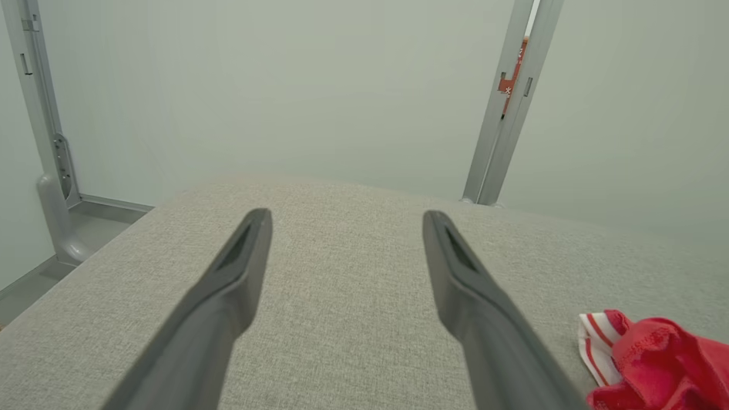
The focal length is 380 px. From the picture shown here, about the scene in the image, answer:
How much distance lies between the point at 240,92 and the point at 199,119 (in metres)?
0.125

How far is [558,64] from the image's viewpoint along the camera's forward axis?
2.312 feet

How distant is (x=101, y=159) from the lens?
2.946 feet

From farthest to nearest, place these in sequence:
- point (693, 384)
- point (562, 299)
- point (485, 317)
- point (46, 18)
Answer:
point (46, 18) → point (562, 299) → point (693, 384) → point (485, 317)

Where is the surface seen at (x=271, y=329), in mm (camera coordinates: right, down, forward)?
(-68, 92, 271)

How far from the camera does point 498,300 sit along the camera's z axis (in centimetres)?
7.8

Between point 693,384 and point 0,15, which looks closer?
point 693,384

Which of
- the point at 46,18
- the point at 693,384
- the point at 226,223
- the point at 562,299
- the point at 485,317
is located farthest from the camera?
the point at 46,18

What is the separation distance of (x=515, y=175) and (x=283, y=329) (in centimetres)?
66.7

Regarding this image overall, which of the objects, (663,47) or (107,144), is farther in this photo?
(107,144)

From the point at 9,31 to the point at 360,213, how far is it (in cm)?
63.9

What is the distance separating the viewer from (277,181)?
50.2 centimetres

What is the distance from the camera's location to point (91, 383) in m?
0.219

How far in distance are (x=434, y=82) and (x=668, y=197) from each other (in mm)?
524

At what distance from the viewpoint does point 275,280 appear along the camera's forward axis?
1.038 ft

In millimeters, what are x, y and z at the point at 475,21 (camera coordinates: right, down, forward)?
(201, -332, 691)

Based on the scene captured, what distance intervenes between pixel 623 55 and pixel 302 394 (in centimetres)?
77.5

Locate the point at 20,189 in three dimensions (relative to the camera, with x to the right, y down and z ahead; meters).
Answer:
(-0.617, -0.028, 0.612)

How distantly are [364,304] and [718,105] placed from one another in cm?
79.5

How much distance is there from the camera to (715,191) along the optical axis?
2.505ft

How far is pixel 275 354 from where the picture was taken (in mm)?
253

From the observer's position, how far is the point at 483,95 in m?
0.746

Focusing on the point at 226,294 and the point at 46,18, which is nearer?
the point at 226,294
